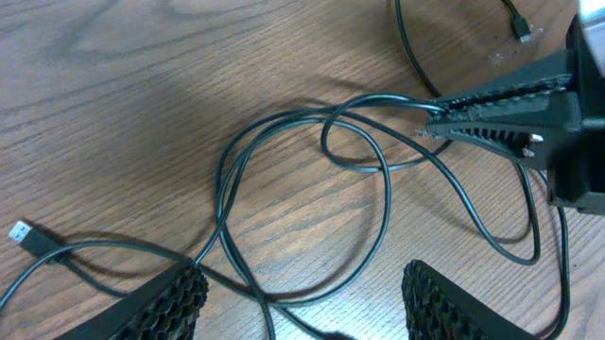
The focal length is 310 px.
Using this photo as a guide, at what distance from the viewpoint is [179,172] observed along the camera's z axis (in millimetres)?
242

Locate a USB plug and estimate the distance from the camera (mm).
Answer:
[24, 234], 215 mm

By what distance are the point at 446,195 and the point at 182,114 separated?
0.779 feet

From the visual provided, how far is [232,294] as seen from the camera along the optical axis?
0.23 m

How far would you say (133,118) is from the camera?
0.25 m

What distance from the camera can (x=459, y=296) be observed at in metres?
0.07

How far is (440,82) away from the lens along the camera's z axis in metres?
0.30

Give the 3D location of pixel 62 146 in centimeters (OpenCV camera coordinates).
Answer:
(-18.7, -1.8, 23.4)

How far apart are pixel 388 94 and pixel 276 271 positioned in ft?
0.56

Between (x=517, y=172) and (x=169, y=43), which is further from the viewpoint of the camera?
(x=517, y=172)

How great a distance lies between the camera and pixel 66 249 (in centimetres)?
21.5

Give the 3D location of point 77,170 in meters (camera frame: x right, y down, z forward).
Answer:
(-0.173, 0.000, 0.232)

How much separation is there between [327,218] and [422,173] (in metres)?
0.10

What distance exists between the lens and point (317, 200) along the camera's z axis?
0.831 feet

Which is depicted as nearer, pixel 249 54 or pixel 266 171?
pixel 266 171

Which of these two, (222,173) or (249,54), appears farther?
(249,54)

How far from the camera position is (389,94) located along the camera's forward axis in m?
0.26
